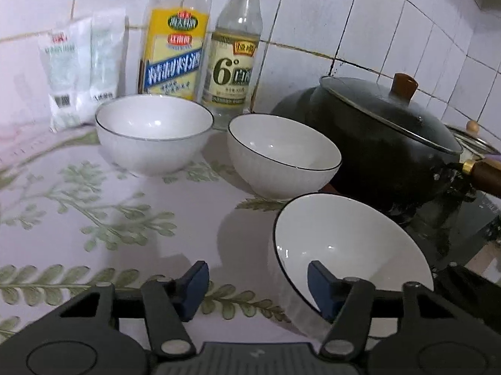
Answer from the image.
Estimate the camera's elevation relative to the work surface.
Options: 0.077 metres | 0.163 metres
0.163 metres

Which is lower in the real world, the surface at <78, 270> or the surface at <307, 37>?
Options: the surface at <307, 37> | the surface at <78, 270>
the surface at <78, 270>

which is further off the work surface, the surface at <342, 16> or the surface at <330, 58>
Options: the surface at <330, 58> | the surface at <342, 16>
the surface at <342, 16>

